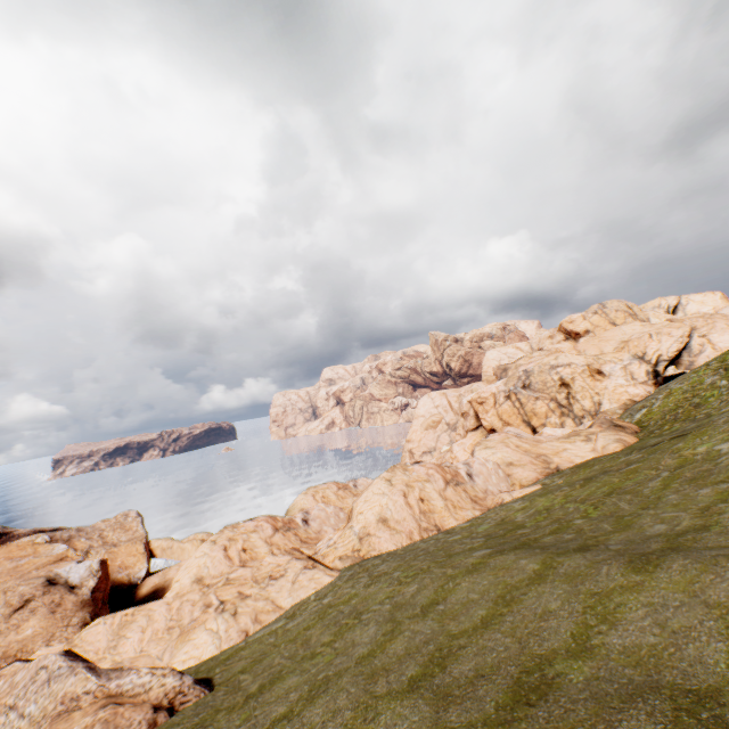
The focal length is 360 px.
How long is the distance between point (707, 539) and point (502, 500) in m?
21.1

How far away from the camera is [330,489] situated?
57312 millimetres

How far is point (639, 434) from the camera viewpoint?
42031 mm

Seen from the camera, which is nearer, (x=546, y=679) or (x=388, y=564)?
(x=546, y=679)

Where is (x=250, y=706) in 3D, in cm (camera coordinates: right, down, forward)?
(-380, 1136, 1210)

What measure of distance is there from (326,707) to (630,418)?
171 ft

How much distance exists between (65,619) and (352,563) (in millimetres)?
23987

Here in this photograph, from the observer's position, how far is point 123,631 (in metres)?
21.6

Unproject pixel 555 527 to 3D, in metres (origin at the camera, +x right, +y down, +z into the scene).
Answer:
(10.15, 8.70, 19.39)

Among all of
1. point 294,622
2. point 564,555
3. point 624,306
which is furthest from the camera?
point 624,306

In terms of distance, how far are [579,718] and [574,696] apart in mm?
772

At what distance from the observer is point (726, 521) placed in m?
13.3

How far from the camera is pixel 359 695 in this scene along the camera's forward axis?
9969 millimetres

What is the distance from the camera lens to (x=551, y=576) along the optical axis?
1236cm

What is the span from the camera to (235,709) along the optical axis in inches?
487

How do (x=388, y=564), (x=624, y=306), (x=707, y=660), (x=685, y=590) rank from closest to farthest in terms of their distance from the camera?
(x=707, y=660), (x=685, y=590), (x=388, y=564), (x=624, y=306)

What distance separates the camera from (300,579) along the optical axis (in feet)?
77.2

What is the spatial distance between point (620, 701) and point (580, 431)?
148ft

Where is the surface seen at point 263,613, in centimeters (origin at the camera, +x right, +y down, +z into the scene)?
(-580, 1433, 2098)

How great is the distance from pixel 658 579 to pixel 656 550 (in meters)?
2.62

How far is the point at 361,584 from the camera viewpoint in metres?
19.8

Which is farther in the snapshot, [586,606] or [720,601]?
[586,606]

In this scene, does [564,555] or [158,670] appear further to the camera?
[158,670]
